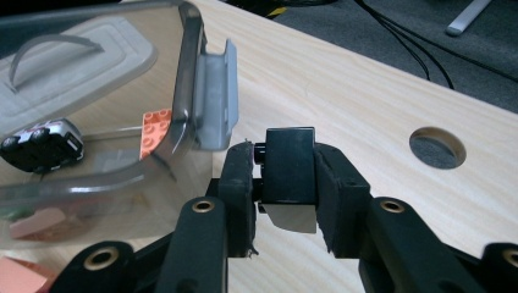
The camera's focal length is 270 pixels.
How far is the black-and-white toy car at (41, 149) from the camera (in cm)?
27.0
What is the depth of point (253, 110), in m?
0.304
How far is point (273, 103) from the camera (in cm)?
30.8
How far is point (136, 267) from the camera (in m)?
0.060
